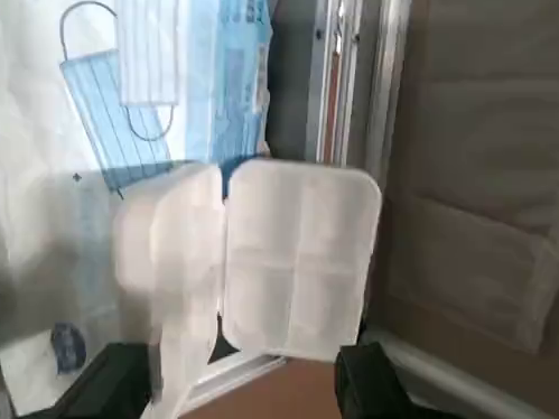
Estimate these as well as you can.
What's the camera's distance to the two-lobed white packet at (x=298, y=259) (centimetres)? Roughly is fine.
21
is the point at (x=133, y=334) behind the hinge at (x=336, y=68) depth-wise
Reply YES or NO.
NO
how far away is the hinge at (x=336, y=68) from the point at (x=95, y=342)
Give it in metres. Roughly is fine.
0.18
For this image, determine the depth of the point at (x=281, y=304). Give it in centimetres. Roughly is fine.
21
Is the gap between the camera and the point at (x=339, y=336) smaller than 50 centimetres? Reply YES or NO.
YES
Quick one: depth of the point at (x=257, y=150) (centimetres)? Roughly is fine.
23
